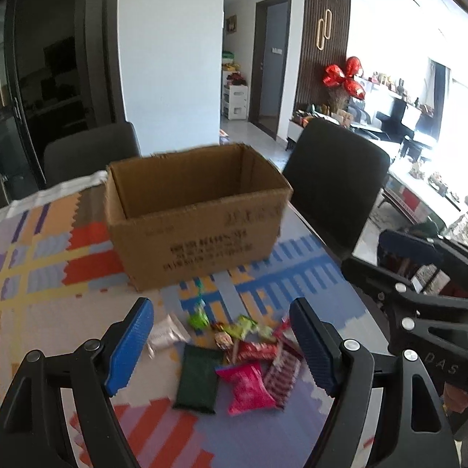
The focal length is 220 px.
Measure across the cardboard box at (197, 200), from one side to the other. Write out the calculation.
Physical span ≈ 19.9 cm
Edge pixels: (189, 150), (211, 273)
Span in the image = √((211 − 189)² + (273 − 150)²) = 125 px
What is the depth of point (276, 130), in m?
2.712
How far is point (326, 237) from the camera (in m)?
0.754
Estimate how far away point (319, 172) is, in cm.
72.1
